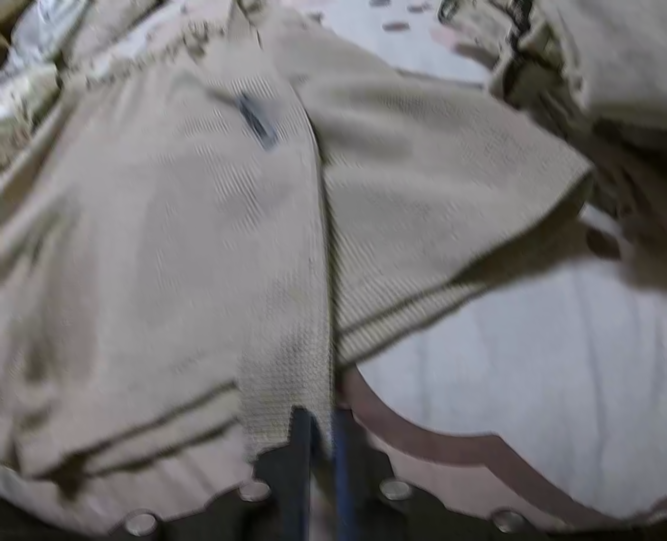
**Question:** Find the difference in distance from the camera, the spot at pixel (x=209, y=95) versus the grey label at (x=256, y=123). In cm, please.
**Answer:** 4.3

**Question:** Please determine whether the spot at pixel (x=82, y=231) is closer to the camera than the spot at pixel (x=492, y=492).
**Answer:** No

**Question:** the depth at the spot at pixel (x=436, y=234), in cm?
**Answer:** 12.8

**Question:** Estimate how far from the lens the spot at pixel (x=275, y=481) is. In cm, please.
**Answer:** 7.6

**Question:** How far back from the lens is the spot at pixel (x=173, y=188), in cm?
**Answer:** 19.1

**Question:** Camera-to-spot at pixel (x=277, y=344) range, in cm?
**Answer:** 12.4

